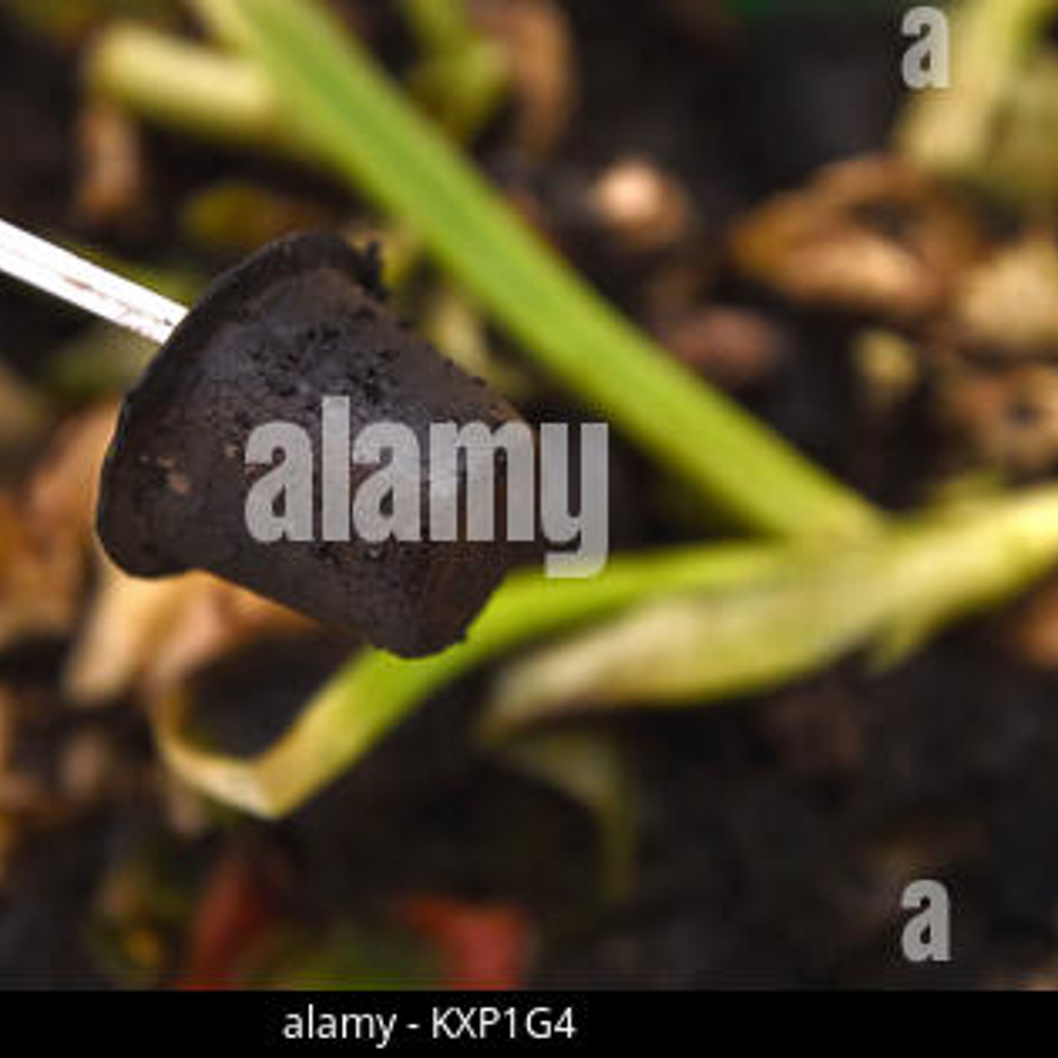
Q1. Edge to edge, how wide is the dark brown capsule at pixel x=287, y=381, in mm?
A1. 35 mm

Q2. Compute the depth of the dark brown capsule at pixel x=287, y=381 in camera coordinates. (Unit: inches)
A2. 7.5 in

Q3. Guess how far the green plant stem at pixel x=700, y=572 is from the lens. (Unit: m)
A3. 0.270 m

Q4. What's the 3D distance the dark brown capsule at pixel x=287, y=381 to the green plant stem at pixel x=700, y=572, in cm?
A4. 9.3 cm

